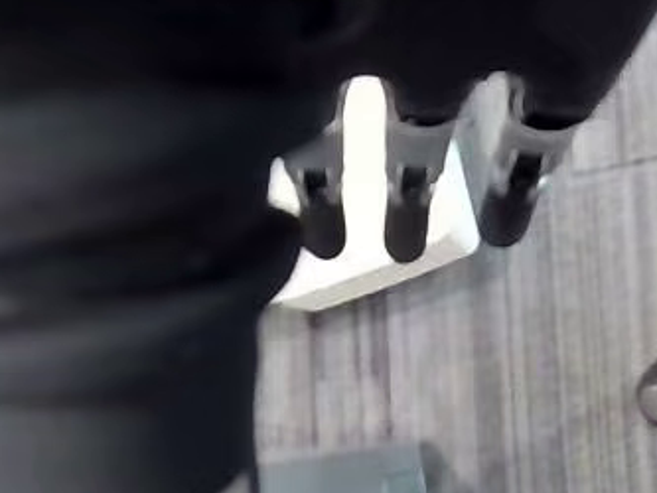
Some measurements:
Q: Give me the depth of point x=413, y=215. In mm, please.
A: It's about 178 millimeters away.
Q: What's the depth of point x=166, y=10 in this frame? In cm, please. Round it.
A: That's 5 centimeters.
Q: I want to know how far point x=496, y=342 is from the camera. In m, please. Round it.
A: Roughly 0.60 meters.
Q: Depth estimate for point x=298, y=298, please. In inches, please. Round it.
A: Its depth is about 27 inches.
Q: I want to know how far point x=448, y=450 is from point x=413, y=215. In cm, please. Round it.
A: They're about 49 centimeters apart.
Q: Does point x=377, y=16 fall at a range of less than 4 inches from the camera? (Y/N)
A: Y
